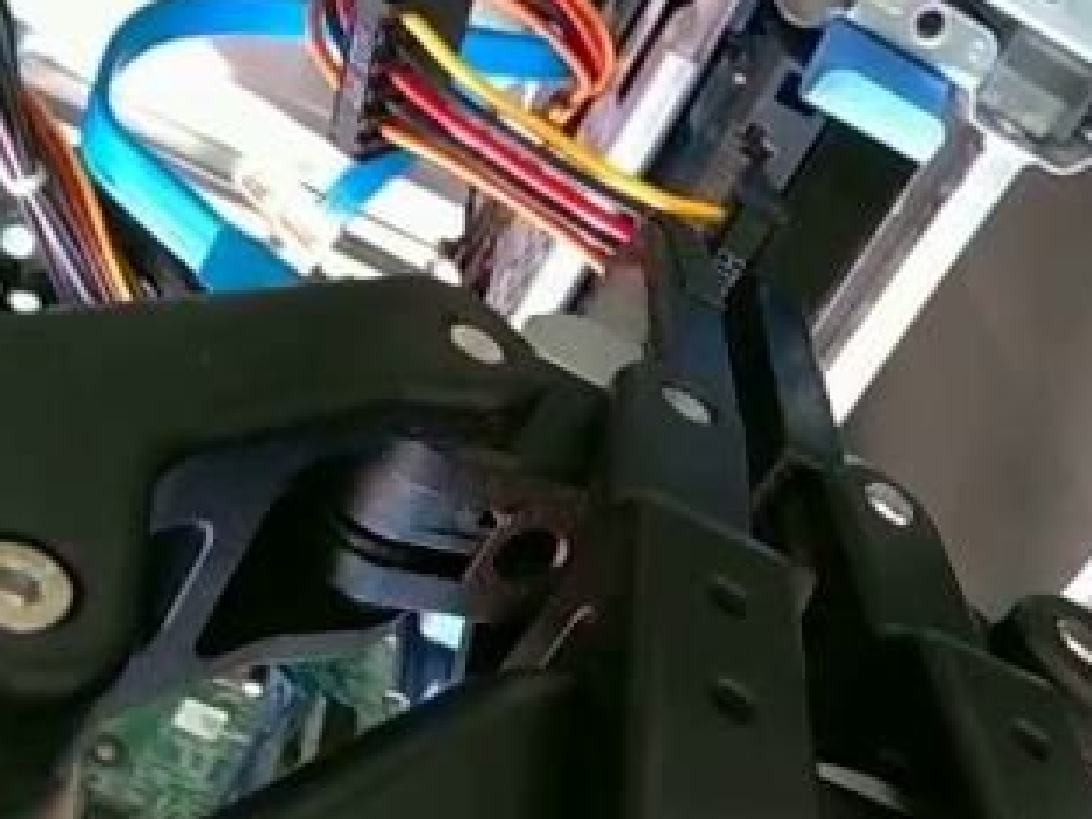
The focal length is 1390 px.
- Estimate the blue disk's real width, not how big it looks in the image. Give it in centimeters.
- 1.1 cm
- What's the depth to the blue disk?
[1] 15.6 cm
[2] 7.2 cm
[3] 3.3 cm
- 1
- Need the blue disk's length.
[1] 1.7 cm
[2] 5.9 cm
[3] 11.0 cm
[4] 3.1 cm
- 1
